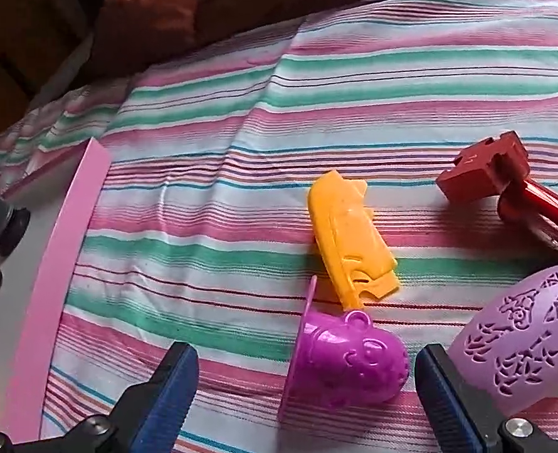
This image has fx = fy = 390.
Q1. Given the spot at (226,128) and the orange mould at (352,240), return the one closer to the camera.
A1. orange mould at (352,240)

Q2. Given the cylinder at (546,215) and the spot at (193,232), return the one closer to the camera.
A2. cylinder at (546,215)

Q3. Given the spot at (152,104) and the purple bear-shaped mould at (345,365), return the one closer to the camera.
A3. purple bear-shaped mould at (345,365)

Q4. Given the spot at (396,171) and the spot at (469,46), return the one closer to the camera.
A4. spot at (396,171)

